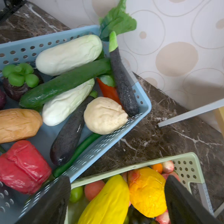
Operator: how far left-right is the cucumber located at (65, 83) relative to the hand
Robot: Left 8.6 cm
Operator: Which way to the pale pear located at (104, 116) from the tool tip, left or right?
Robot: Left
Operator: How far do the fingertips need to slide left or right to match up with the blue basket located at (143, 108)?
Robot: Right 6.1 cm
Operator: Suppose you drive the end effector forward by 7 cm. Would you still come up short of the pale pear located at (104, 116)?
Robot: Yes
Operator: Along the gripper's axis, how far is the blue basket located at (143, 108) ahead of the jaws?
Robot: 19.2 cm
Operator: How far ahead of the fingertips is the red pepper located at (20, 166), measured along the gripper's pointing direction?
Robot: 6.2 cm
